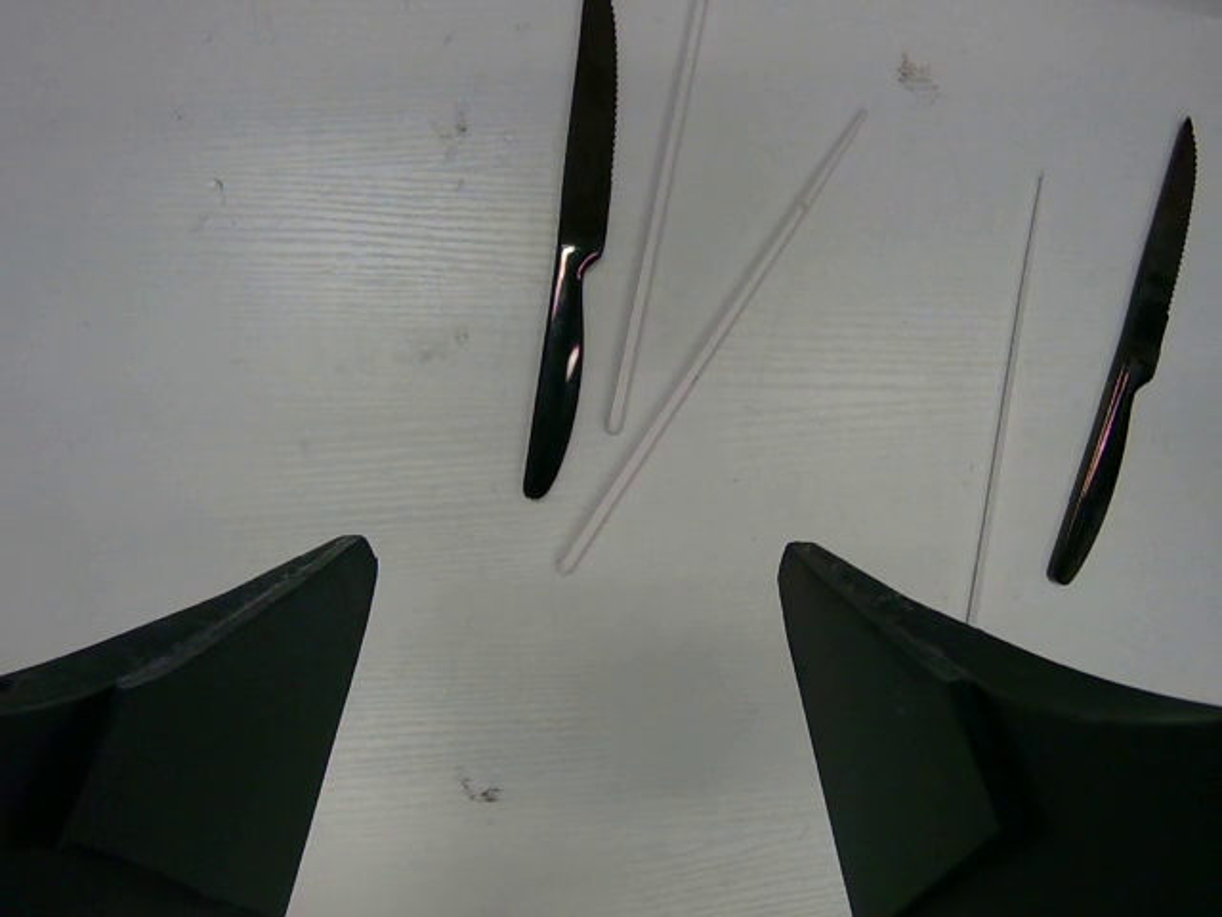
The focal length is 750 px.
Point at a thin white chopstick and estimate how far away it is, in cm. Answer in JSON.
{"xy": [799, 209], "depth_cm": 31.3}
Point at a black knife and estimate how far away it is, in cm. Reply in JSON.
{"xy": [1135, 363], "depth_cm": 33.5}
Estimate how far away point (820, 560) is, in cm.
13.1
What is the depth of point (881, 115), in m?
0.315
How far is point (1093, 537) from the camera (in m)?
0.339
